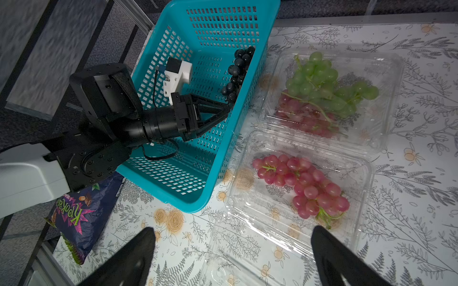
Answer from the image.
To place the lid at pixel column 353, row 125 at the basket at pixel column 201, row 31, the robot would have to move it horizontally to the left in the image.
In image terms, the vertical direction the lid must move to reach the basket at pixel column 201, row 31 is up.
